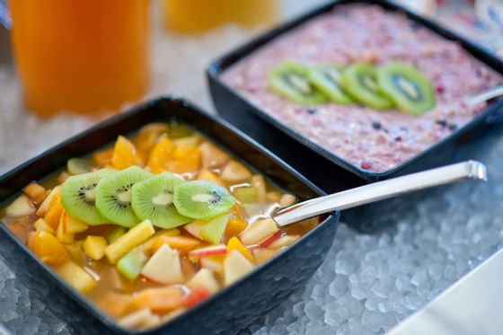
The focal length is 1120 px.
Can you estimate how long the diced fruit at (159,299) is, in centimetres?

3.3

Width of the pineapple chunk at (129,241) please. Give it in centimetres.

1.1

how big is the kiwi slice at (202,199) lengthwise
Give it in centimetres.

4.4

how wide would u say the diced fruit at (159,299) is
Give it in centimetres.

1.7

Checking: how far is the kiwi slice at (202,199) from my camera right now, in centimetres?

80.1

